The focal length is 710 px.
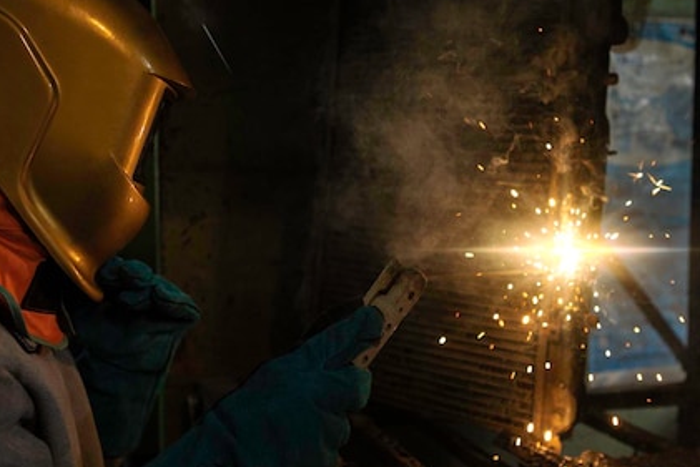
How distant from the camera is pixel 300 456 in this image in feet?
4.59

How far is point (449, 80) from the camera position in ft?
7.42

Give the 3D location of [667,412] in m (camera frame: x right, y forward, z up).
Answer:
(1.72, 3.98, -0.97)

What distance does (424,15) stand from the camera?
239cm

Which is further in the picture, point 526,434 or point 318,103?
point 318,103

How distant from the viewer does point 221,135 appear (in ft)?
8.83

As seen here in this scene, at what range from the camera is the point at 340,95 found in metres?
2.67

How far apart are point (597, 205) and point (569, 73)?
0.39 meters

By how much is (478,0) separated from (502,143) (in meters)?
0.49

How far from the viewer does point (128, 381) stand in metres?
1.93

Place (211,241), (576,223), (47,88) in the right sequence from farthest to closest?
(211,241) > (576,223) > (47,88)

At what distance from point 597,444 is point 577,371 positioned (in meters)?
1.40

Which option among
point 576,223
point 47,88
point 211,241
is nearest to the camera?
point 47,88

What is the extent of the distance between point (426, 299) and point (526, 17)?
0.91 metres

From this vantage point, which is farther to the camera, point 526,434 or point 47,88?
point 526,434

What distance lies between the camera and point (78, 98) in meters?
1.39

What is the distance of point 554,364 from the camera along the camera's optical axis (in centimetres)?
209

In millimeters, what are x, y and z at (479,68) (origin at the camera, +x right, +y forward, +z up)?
(397, 2194, 507)

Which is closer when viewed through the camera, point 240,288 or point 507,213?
point 507,213

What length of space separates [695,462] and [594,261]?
0.67m

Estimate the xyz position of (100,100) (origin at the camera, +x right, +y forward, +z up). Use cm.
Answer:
(-51, 141, 27)

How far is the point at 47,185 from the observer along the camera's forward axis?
1365mm

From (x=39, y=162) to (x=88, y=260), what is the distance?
24cm
